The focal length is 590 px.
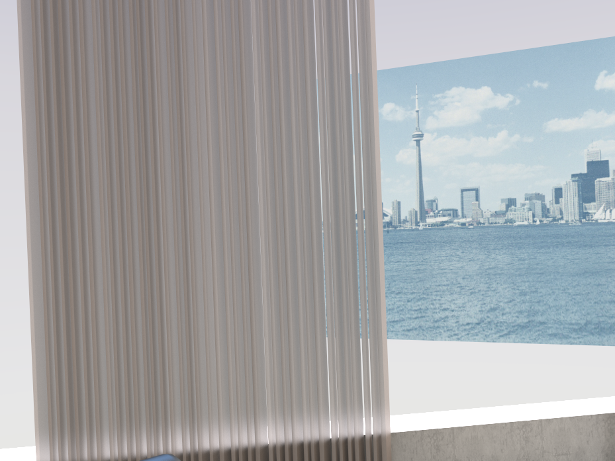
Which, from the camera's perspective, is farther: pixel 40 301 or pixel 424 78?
pixel 424 78

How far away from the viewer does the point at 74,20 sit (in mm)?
1834

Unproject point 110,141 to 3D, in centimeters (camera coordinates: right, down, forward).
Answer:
(-61, -28, 184)

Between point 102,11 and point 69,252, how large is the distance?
75 centimetres

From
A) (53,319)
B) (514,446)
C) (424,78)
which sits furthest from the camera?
(424,78)

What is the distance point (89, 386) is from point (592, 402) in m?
1.85

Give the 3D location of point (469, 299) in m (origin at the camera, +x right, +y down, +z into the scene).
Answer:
(8.38, 3.61, 30.26)

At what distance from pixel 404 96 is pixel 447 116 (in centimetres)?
261

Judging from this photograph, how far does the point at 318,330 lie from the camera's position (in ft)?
6.27

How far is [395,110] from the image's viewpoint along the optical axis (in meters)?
31.7

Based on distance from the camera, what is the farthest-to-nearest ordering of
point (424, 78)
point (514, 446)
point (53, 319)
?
point (424, 78) > point (514, 446) > point (53, 319)

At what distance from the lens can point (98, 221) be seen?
1.85 m

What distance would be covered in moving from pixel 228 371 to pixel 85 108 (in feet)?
3.06

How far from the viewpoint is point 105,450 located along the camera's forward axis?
6.03 feet

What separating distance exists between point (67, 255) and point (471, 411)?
155cm

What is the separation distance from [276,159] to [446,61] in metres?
30.9

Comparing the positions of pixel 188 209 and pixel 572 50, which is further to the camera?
pixel 572 50

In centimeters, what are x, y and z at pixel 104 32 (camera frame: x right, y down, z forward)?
(-63, -61, 184)

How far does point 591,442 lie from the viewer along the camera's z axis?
2.12 metres

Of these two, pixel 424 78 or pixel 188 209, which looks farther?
pixel 424 78

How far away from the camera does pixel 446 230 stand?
30.7 metres

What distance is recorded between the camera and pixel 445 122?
30687mm

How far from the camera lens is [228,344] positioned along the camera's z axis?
1874 millimetres
